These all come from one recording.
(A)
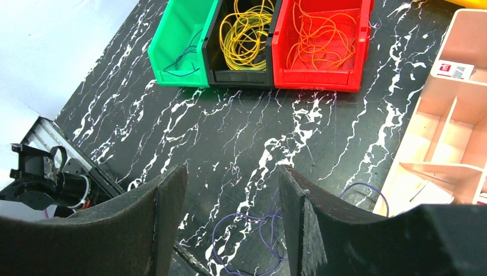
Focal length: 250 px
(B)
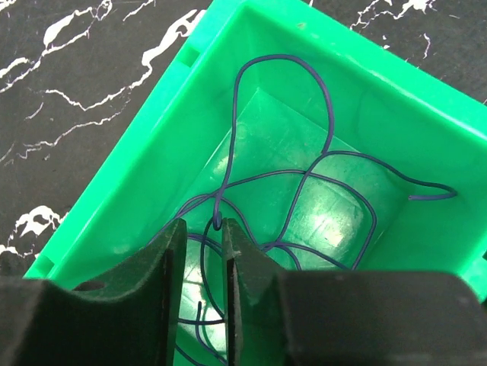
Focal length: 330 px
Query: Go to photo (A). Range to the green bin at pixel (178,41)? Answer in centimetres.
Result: 50.9 centimetres
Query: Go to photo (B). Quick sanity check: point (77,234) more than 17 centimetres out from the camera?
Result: No
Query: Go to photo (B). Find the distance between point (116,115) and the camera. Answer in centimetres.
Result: 19.9 centimetres
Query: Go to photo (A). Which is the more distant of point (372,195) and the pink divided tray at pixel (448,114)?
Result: Point (372,195)
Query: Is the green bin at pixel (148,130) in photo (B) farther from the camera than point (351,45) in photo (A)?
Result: No
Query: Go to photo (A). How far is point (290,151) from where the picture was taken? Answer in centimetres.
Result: 36.7 centimetres
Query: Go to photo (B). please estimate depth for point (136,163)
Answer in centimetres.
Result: 11.6 centimetres
